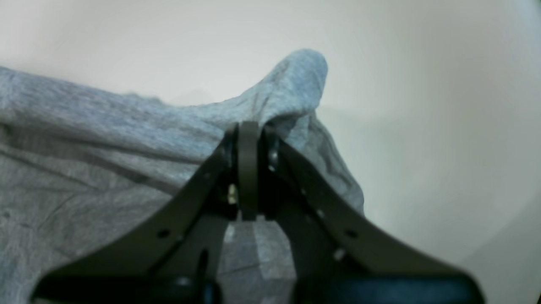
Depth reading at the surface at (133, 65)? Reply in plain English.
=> The depth is 19.4 centimetres.
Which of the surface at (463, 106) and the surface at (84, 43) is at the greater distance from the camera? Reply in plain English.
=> The surface at (463, 106), by depth.
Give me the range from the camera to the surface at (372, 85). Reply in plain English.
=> About 23.1 centimetres from the camera.
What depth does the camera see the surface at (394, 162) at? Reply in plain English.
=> That's 22.4 centimetres.
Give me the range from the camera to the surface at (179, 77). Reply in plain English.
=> Looks like 19.9 centimetres.
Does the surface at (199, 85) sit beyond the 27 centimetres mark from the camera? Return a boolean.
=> False
